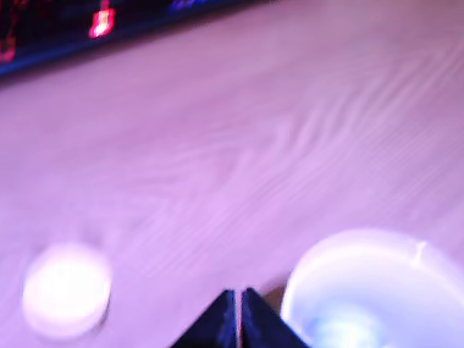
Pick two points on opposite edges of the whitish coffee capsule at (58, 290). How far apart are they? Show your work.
Physical size ≈ 3.7 cm
Endpoints: (24, 286), (108, 296)
Size in pixels = √((108 − 24)² + (296 − 286)²) = 85 px
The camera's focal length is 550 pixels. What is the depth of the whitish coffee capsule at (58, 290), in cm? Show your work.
Depth = focal length × physical size / size in pixels = 550 × 3.7 / 85 = 23.9 cm
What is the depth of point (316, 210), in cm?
33.7
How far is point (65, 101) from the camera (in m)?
0.372
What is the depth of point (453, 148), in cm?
38.4
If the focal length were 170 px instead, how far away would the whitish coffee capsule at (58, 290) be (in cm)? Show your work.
Depth = focal length × physical size / size in pixels = 170 × 3.7 / 85 = 7.4 cm
